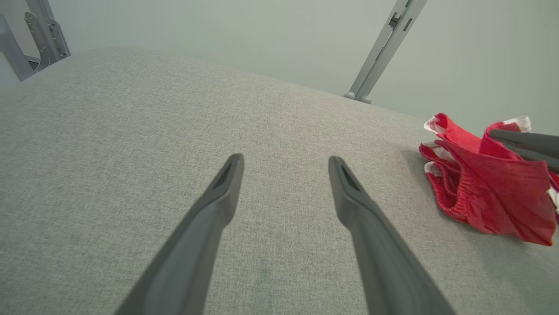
Along the camera's viewing axis, the surface at (112, 66) is thirty-one centimetres out.
The actual distance between the surface at (283, 284) and the surface at (160, 62) is close to thirty-six centimetres.
In the depth comparison of the surface at (160, 62) and the surface at (53, 204), the closer one is the surface at (53, 204).
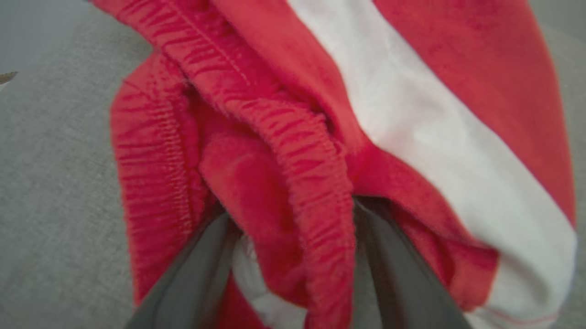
Along the camera's viewing axis, the surface at (134, 49) is nine centimetres out.
The actual distance between the surface at (50, 171) and the surface at (134, 49) is close to six centimetres.
